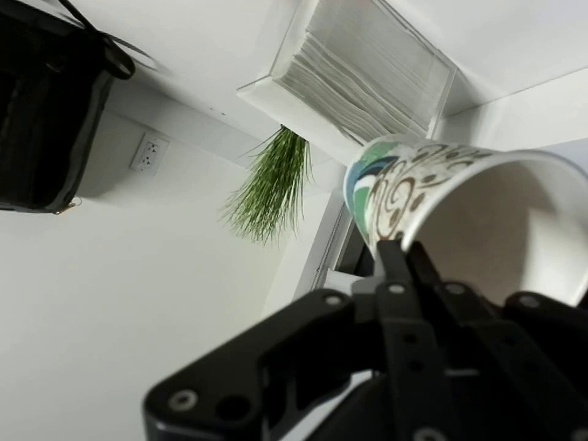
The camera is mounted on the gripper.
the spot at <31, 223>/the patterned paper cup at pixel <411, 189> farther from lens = spot at <31, 223>
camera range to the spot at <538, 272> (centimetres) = 19
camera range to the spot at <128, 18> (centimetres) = 90
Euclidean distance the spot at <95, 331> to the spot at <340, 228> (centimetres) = 68
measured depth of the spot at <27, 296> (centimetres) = 112
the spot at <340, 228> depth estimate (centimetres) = 121
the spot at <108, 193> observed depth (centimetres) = 121
